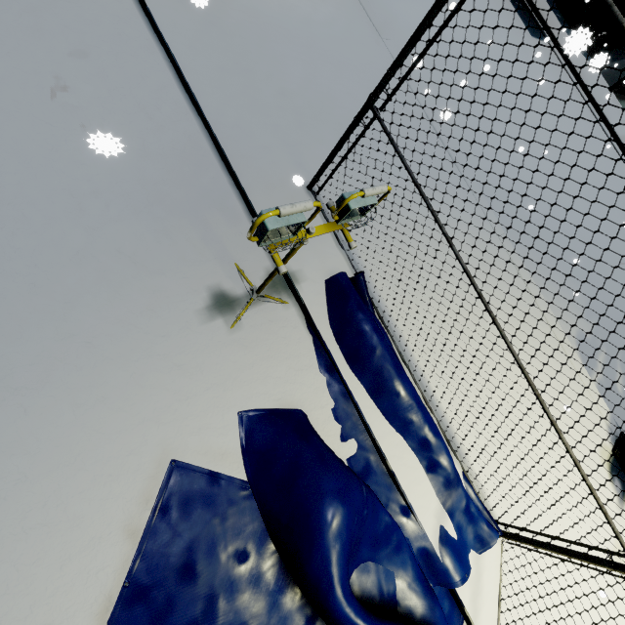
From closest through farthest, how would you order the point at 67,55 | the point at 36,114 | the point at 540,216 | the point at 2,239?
the point at 2,239
the point at 36,114
the point at 67,55
the point at 540,216

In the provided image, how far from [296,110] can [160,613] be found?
236 inches

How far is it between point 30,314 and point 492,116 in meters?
11.6

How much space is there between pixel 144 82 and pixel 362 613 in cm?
604

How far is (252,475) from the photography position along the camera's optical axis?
2996 mm

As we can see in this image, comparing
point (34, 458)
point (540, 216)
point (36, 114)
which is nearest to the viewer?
point (34, 458)

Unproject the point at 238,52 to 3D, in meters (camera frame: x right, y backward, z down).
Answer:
(-1.08, -4.60, -3.83)

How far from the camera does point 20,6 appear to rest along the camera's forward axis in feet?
11.3

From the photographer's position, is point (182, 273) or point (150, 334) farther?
point (182, 273)

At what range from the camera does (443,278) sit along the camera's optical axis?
5.19 meters

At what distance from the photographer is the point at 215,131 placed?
3.95 metres

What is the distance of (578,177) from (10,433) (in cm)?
1583

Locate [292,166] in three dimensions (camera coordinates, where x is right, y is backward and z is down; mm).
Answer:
(-280, -4371, -2042)

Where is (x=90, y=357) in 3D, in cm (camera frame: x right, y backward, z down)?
(-195, -274, 40)

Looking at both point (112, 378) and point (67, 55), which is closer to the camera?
point (112, 378)

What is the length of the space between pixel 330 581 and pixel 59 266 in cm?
363

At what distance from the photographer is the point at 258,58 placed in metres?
4.76

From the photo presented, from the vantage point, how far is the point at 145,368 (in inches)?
114

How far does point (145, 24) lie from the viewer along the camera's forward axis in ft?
13.6

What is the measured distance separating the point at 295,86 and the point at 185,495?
5.72 meters

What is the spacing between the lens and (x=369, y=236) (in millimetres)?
4676

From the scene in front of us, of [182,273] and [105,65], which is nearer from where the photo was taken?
[182,273]

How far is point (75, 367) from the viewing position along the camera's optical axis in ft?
8.74
